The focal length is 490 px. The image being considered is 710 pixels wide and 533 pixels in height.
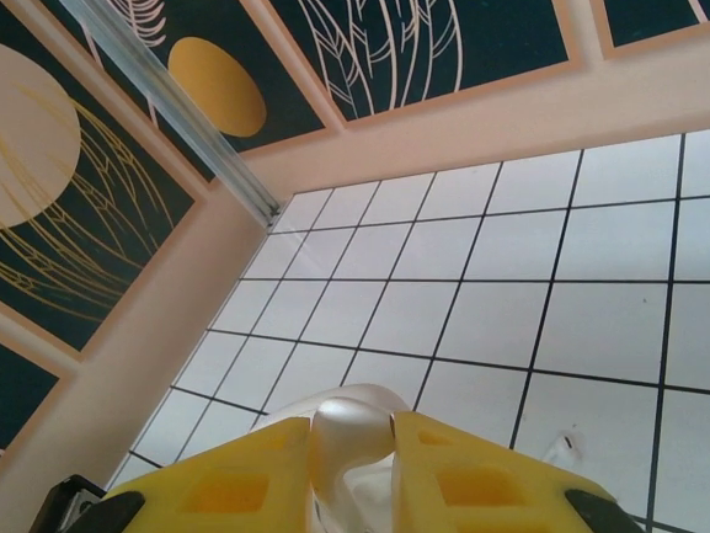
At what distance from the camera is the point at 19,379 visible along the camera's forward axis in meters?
0.628

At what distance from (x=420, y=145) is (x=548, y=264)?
275 millimetres

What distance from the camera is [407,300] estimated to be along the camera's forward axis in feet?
1.879

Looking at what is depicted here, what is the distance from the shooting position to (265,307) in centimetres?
71.7

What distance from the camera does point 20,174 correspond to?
2.090 feet

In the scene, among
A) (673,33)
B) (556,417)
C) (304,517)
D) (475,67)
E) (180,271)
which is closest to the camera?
(304,517)

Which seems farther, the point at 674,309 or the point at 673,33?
the point at 673,33

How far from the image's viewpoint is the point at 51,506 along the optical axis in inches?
6.06

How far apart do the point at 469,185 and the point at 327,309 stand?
0.251 m

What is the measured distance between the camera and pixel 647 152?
20.84 inches

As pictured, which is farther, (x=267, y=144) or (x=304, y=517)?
(x=267, y=144)

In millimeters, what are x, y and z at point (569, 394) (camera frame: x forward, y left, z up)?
(406, -177, -106)

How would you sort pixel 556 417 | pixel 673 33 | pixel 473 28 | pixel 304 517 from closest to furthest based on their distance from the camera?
pixel 304 517 < pixel 556 417 < pixel 673 33 < pixel 473 28

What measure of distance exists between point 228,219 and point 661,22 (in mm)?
697

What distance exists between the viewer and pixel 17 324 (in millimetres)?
629

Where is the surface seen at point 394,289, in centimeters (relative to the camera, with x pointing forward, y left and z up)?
(59.8, -4.8, -2.9)

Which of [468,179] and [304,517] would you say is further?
[468,179]

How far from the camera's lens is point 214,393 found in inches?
25.52

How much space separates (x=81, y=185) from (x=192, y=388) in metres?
0.339

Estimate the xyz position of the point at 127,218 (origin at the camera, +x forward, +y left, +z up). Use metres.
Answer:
(0.750, 0.357, 0.075)

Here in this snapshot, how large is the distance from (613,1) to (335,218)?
0.453 m

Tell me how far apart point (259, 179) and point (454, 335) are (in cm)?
55.0

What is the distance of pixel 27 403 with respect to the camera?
63.3 centimetres
